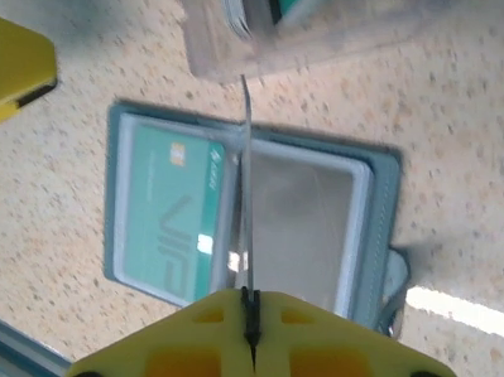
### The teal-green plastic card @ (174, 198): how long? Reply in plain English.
Based on the photo, the length of the teal-green plastic card @ (174, 198) is estimated at 8.6 cm.

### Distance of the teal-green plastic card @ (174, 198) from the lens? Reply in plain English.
In this image, the depth of the teal-green plastic card @ (174, 198) is roughly 25.1 cm.

